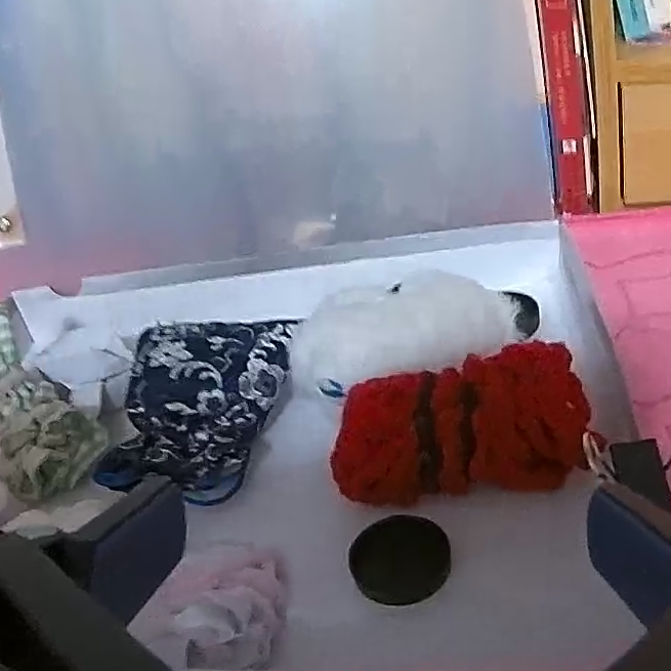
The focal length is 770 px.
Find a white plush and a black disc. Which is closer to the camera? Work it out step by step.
White plush: at (404, 312), depth: about 30.3 cm
Black disc: at (400, 558), depth: about 24.2 cm
Depths: 24.2 < 30.3
Closer: black disc
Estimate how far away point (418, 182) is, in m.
0.394
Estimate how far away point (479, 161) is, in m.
0.388
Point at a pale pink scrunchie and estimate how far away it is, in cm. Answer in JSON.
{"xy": [226, 604], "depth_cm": 22.0}
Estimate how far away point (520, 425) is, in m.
0.240
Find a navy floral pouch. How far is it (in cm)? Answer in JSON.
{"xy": [208, 393], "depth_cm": 29.2}
